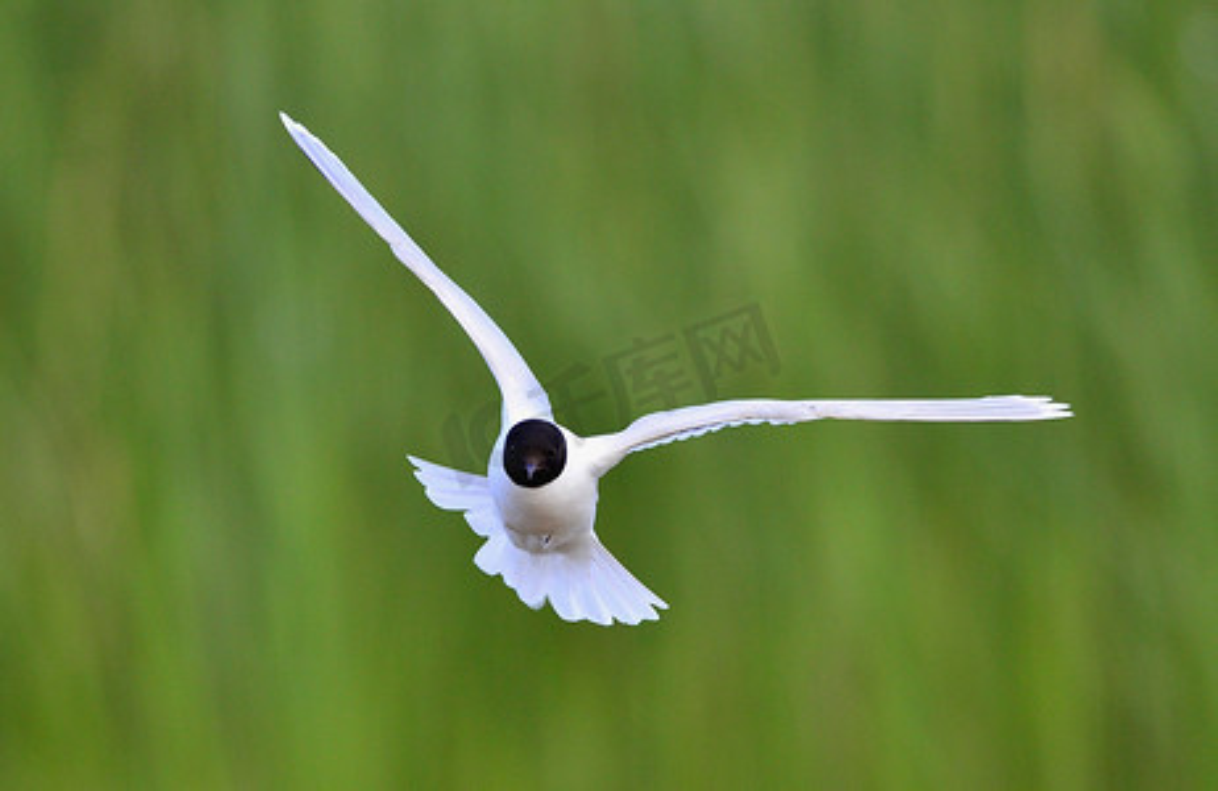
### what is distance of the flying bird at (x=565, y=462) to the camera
About 169.7 cm from the camera.

